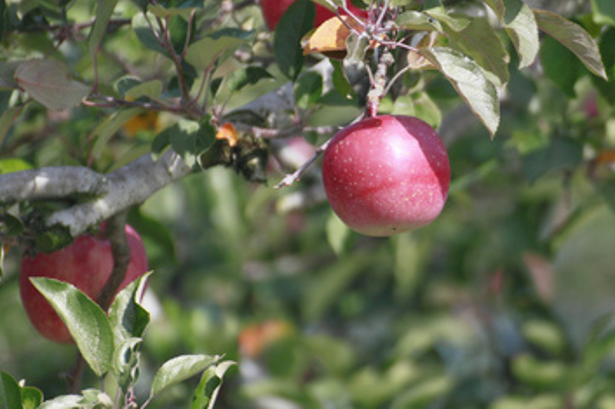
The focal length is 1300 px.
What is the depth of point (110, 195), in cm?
82.1
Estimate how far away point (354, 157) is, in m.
0.724
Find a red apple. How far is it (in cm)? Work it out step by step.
Location: (385, 174)
Endpoints: (324, 183), (448, 166)
Size in pixels = √((448 − 324)² + (183 − 166)²) = 125 px
Real size ≈ 7.0 cm
Distance = focal length × real size / size in pixels = 1300 × 7.0 / 125 = 72.8 cm
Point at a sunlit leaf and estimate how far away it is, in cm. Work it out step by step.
Location: (81, 322)
Endpoints: (40, 277), (110, 368)
Size in pixels = √((110 − 40)² + (368 − 277)²) = 115 px
Real size ≈ 6.4 cm
Distance = focal length × real size / size in pixels = 1300 × 6.4 / 115 = 72.3 cm
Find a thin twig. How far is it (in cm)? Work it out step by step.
Location: (310, 160)
Endpoints: (277, 188), (364, 112)
Size in pixels = √((364 − 277)² + (188 − 112)²) = 116 px
Real size ≈ 6.2 cm
Distance = focal length × real size / size in pixels = 1300 × 6.2 / 116 = 69.5 cm
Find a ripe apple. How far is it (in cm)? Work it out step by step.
Location: (75, 272)
Endpoints: (25, 307), (140, 237)
Size in pixels = √((140 − 25)² + (307 − 237)²) = 135 px
Real size ≈ 8.9 cm
Distance = focal length × real size / size in pixels = 1300 × 8.9 / 135 = 85.7 cm
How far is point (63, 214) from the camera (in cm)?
80.1
